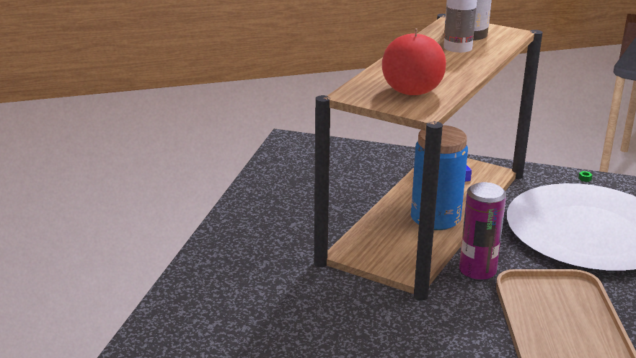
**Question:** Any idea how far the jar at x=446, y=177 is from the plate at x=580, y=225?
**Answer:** 0.25 m

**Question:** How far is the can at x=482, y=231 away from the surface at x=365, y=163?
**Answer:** 0.40 m

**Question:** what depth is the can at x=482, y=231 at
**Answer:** 1.22 m

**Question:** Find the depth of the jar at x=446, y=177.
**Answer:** 1.31 m

